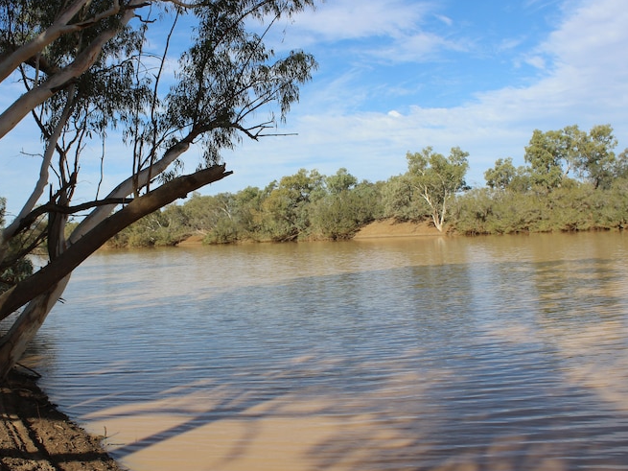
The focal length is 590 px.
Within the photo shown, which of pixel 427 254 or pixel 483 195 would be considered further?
pixel 483 195

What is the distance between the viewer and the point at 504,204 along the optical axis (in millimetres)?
38660

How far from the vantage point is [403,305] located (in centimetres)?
1053

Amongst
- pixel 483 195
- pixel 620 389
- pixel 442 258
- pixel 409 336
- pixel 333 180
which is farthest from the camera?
pixel 333 180

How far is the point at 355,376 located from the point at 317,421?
140 centimetres

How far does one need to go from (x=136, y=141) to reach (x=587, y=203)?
36.2m

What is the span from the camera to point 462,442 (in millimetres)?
3883

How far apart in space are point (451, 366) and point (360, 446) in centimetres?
234

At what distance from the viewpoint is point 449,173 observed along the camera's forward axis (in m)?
42.2

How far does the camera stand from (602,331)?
7.35 m

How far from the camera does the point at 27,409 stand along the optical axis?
4.48 meters

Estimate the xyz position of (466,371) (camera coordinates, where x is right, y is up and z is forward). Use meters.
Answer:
(1.46, -1.31, 5.75)

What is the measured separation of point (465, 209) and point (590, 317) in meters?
32.3

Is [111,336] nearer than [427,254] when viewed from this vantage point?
Yes

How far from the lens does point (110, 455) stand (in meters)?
3.80

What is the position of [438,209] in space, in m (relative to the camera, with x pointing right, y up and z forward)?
(8.89, 1.85, 42.90)

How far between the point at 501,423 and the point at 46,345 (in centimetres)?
643

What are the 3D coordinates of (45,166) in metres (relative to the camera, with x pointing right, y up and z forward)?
(-2.61, 0.67, 5.58)

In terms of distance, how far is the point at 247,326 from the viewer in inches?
360

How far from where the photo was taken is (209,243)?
49073 millimetres

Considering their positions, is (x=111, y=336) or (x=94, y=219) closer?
(x=94, y=219)

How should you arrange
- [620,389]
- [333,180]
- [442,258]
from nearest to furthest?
[620,389]
[442,258]
[333,180]

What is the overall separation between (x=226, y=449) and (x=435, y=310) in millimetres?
6444
